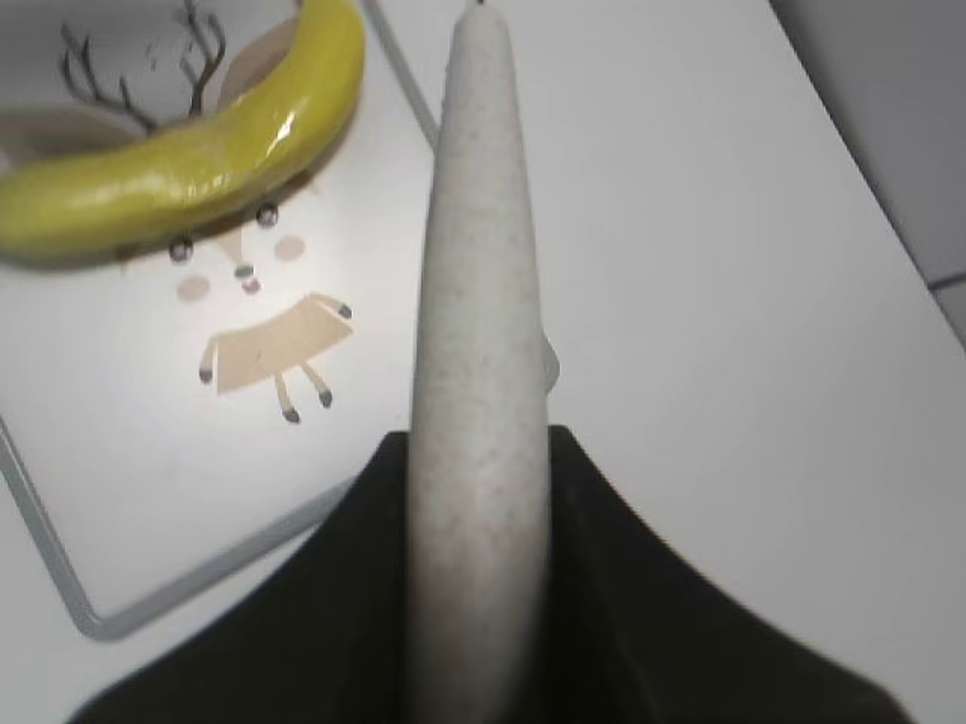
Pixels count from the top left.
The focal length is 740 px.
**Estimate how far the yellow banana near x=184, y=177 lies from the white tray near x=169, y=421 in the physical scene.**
Looks like 9.8 centimetres.

